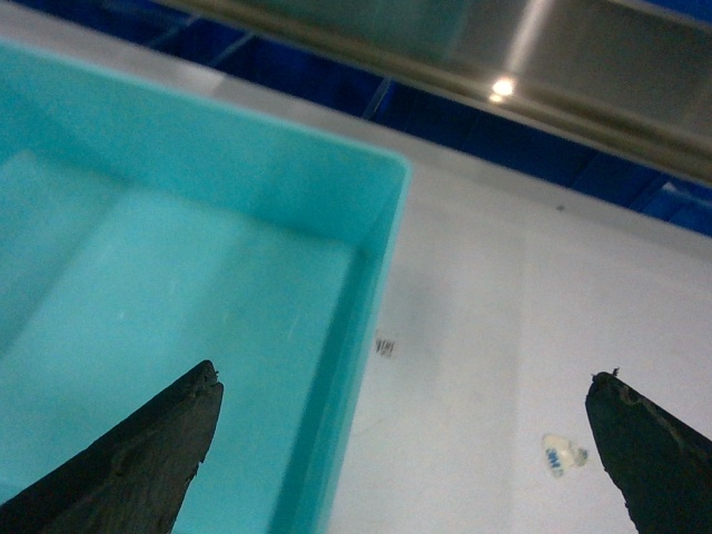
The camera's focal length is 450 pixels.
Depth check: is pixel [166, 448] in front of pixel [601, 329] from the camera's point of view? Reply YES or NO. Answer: YES
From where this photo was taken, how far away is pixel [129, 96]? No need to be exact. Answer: About 0.30 m.
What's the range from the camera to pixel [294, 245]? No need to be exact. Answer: I'd estimate 0.36 m.
